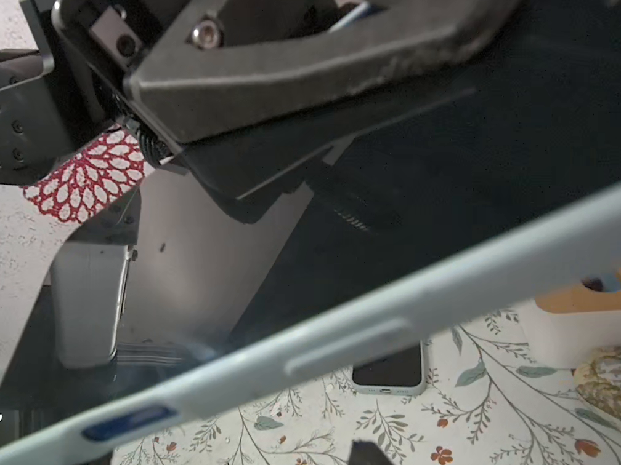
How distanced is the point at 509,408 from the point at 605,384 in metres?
0.07

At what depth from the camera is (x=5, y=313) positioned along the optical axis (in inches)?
24.47

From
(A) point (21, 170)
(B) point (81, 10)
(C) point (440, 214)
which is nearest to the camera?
(C) point (440, 214)

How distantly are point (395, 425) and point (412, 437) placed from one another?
0.060 feet

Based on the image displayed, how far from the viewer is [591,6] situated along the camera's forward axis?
0.229 feet

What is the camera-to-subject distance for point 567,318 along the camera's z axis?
41.4 cm

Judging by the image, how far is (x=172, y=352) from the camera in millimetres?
73

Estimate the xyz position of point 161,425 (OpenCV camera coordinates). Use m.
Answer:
(-0.027, 0.032, 0.070)

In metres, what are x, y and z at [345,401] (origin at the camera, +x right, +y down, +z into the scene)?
(0.032, 0.167, 0.453)

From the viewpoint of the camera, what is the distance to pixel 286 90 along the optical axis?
0.09 m

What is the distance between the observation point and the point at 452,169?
67 millimetres

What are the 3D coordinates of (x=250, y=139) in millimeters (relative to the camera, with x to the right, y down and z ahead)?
(-16, -23, 107)

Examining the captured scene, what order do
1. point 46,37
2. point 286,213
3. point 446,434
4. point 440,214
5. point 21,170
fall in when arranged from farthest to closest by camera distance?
point 446,434, point 21,170, point 46,37, point 286,213, point 440,214

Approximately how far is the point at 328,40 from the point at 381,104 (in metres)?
0.02

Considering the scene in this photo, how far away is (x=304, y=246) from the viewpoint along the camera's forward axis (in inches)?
2.93

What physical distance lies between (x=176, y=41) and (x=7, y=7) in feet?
1.95

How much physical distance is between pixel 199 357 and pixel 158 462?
448mm

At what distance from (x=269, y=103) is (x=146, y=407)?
67 mm

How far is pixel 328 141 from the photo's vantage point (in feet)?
0.29

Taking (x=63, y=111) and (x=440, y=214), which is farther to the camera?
(x=63, y=111)

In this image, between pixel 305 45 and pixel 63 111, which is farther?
pixel 63 111

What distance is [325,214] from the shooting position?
0.08 metres

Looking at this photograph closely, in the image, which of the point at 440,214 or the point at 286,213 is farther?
the point at 286,213
